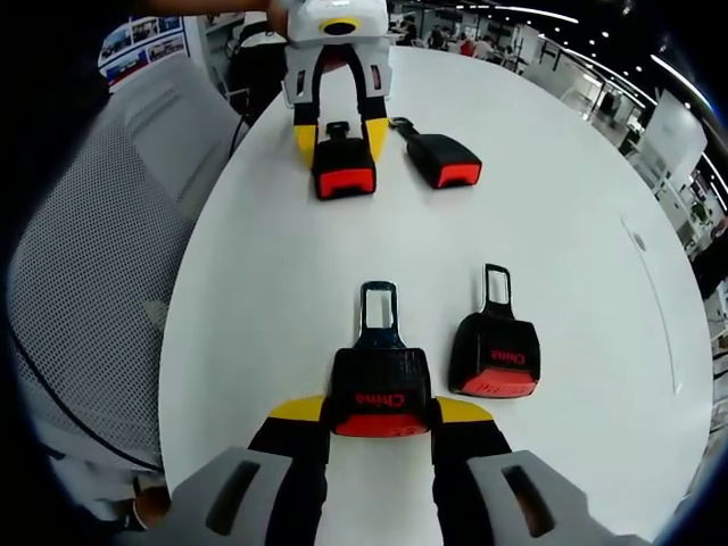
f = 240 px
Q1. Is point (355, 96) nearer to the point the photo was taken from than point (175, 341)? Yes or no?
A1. no

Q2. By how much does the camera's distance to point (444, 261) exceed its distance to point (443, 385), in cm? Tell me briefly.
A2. Point (444, 261) sits 4.1 cm further back.

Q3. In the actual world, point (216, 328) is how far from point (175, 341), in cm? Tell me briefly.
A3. 4.5 cm or so.

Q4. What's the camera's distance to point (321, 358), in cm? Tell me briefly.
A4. I'd estimate 14.2 cm.

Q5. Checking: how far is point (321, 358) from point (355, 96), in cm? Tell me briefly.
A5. Around 42.6 cm.

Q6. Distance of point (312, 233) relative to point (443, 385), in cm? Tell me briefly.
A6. They're about 14.6 cm apart.

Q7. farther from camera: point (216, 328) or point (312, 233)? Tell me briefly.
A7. I'd go with point (312, 233).

